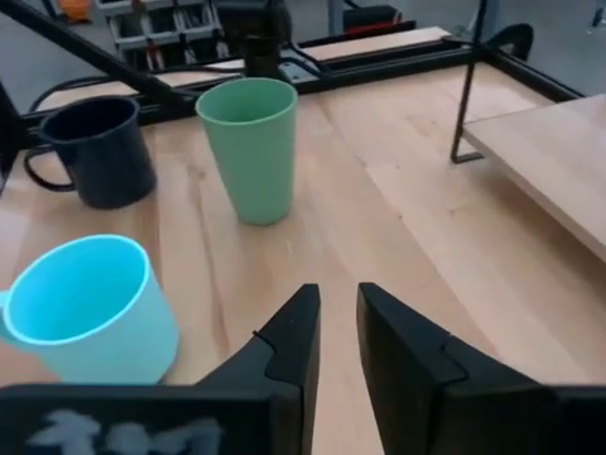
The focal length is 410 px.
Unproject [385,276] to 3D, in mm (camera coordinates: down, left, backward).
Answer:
(42, -71, -354)

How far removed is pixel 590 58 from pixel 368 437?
3.212 meters

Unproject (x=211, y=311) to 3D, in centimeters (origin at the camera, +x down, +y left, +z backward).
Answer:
(6.9, 7.6, -33.5)

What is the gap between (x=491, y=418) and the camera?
0.045m

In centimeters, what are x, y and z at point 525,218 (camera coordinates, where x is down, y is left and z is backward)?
(-0.9, -21.6, -39.6)

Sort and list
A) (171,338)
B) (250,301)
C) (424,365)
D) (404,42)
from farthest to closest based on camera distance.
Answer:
1. (404,42)
2. (250,301)
3. (171,338)
4. (424,365)

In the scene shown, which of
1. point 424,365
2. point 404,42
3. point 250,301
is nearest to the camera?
point 424,365

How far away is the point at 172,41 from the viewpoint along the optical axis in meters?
1.956

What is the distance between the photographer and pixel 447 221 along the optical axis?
398 millimetres

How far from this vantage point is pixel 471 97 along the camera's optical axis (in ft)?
1.907

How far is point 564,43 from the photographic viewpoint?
281.5cm

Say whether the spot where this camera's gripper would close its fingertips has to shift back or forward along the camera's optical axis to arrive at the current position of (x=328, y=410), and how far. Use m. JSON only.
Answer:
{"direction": "forward", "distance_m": 0.162}

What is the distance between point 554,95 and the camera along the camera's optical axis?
552mm

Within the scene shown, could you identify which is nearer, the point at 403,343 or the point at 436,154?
the point at 403,343

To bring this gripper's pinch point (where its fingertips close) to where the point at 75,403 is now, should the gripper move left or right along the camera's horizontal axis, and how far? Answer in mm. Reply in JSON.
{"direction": "left", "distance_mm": 28}

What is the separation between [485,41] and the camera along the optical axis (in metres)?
0.653

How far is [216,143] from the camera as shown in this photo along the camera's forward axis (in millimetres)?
341

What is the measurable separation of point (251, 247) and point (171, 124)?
285mm

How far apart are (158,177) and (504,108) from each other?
46.3cm

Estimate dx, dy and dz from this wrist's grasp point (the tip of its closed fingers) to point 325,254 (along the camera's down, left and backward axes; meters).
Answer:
(0.006, -0.011, -0.267)

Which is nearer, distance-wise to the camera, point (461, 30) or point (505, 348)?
point (505, 348)

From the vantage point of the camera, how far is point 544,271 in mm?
347

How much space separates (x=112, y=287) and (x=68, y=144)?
16.8 cm

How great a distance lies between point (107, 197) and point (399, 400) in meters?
0.428

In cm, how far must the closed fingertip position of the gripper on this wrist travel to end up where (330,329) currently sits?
21.7

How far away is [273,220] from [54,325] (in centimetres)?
20.6

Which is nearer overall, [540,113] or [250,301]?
[250,301]
